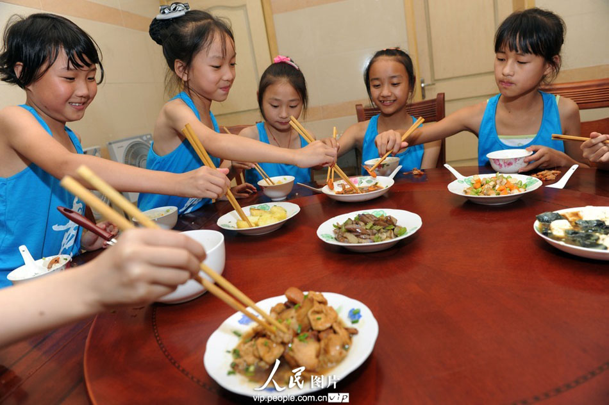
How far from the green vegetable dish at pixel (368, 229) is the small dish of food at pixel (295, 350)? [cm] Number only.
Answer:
34.4
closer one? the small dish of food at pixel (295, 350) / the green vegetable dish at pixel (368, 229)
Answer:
small dish of food
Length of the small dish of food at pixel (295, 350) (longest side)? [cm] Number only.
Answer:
20.2
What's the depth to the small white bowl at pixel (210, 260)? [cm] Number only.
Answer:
68.7
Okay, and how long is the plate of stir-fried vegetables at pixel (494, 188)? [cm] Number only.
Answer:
19.4
